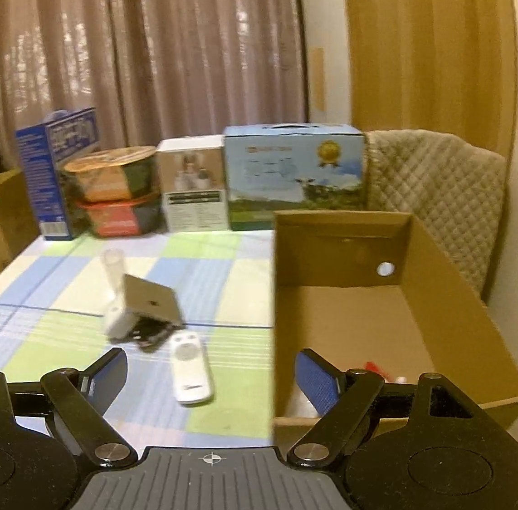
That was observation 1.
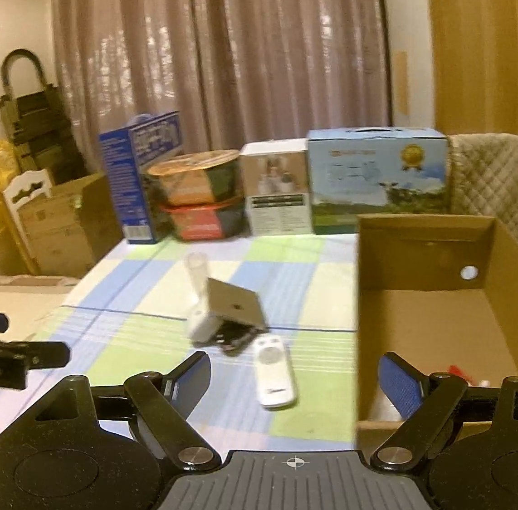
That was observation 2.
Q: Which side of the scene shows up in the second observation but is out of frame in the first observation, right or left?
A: left
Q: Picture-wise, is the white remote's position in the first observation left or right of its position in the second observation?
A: left
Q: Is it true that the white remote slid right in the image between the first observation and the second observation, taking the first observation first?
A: yes
